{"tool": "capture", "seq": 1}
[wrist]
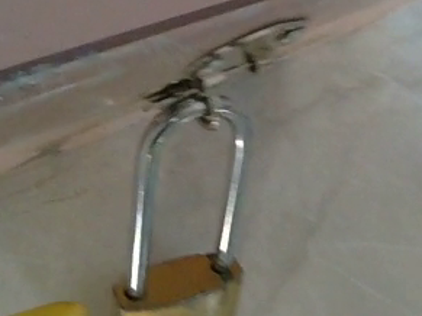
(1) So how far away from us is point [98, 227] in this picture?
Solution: 149mm
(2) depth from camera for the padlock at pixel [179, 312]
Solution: 129mm
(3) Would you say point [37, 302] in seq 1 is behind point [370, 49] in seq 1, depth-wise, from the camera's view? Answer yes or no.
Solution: No
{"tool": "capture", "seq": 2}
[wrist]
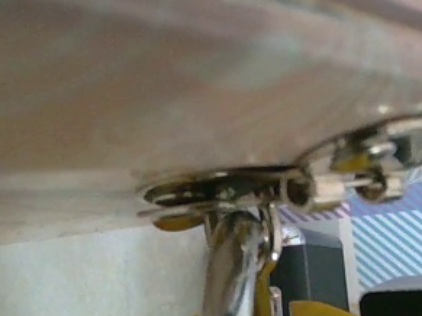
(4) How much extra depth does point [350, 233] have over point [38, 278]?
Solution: 380mm
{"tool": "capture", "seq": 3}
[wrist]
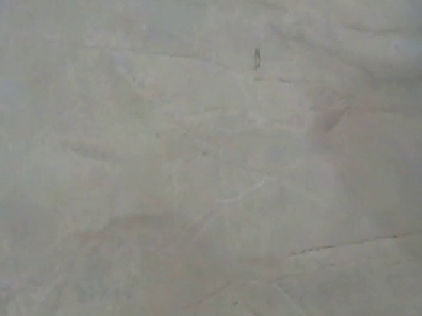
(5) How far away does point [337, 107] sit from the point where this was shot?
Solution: 205mm
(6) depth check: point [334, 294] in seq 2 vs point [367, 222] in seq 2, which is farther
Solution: Point [367, 222] in seq 2
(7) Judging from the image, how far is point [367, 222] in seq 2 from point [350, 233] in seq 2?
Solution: 22mm
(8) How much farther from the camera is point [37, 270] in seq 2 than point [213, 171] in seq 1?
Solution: 59mm
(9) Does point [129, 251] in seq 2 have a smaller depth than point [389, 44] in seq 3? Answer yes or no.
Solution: No
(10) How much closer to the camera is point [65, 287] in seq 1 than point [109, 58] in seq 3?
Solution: 91mm
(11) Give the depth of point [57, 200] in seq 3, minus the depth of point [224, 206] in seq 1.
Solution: 37mm
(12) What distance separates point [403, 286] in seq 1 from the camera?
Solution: 186mm
